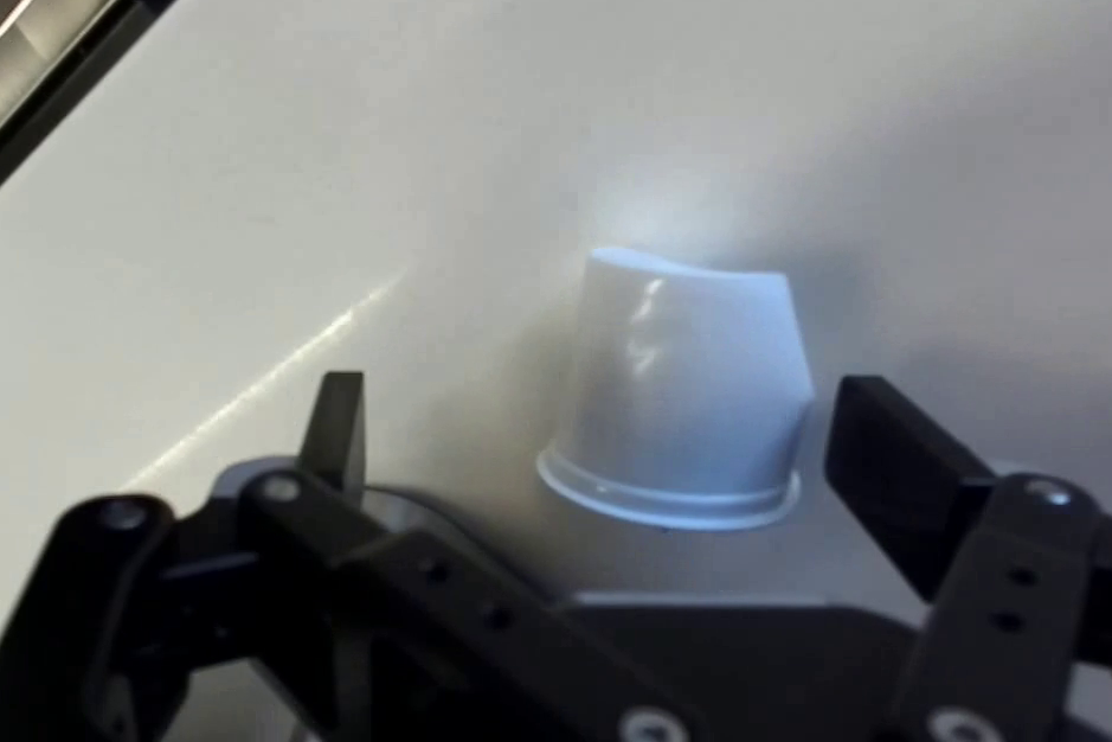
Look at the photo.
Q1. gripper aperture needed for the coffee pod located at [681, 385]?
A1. about 45 mm

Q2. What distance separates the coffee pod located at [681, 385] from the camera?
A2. about 164 mm

